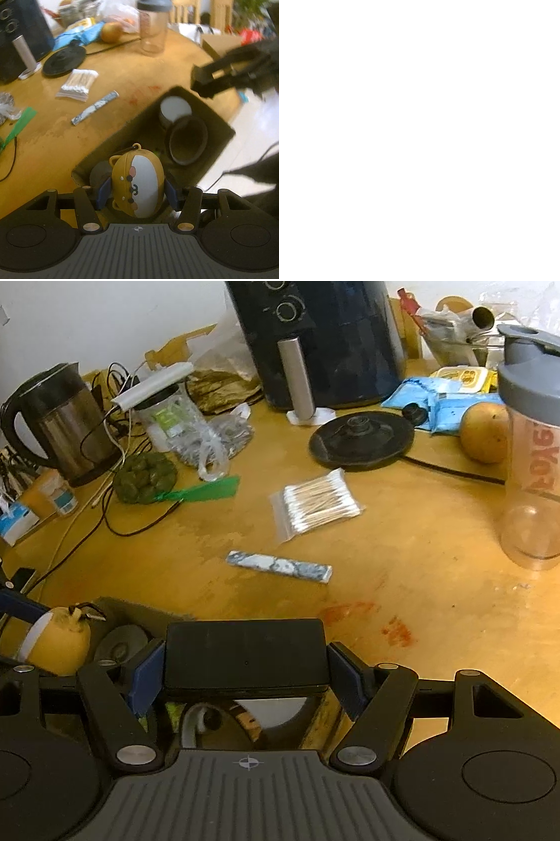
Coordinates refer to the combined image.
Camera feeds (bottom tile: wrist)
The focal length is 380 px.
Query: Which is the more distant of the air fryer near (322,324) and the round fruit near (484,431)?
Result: the air fryer
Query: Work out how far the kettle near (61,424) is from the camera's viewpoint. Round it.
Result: 0.69 m
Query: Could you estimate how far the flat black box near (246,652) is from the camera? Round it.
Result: 0.13 m
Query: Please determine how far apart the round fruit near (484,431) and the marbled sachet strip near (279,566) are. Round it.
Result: 0.28 m
